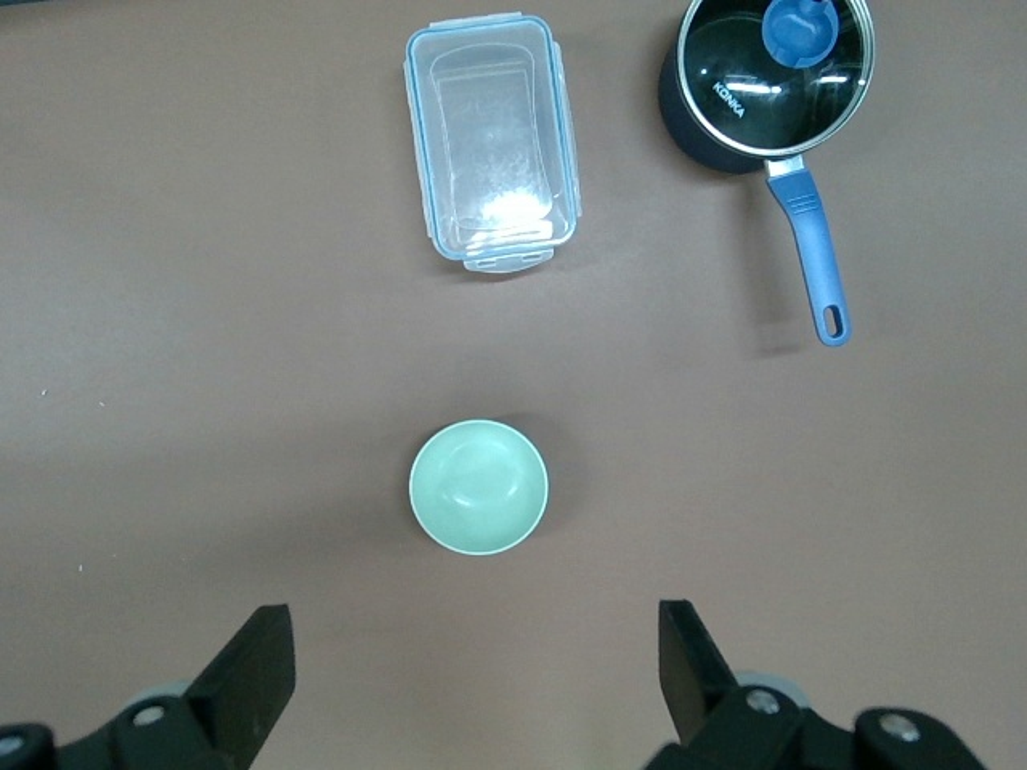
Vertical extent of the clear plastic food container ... 6 centimeters
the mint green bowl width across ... 14 centimeters
